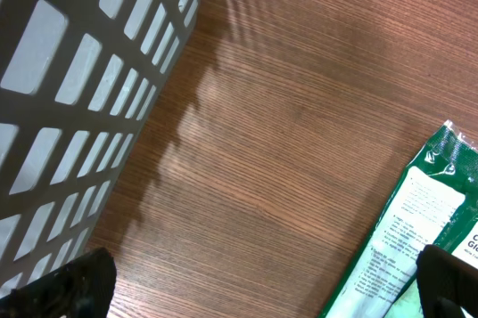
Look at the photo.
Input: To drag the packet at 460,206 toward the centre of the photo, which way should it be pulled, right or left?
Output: Left.
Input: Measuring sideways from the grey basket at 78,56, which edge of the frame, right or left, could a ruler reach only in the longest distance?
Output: Right.
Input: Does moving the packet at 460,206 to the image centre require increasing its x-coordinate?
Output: No.
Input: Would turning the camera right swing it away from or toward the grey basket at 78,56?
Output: Away from.
